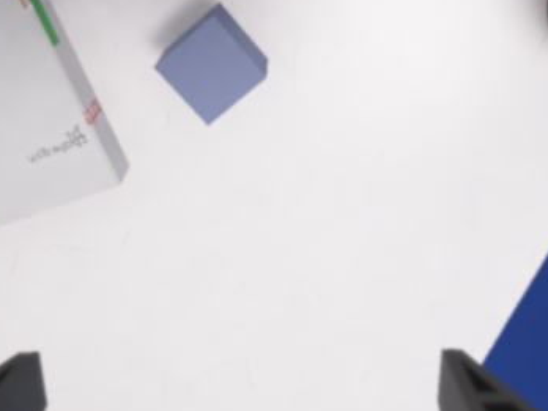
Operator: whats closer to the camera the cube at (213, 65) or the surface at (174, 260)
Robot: cube at (213, 65)
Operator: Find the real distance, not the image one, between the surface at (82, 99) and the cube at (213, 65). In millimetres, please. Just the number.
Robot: 65
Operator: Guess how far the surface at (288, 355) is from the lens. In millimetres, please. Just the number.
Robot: 420
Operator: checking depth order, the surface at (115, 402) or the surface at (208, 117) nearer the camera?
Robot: surface at (208, 117)
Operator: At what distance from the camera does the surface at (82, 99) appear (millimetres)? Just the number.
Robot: 340
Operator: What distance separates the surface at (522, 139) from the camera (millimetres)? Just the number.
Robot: 366
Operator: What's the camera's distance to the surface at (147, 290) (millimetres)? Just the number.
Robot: 404
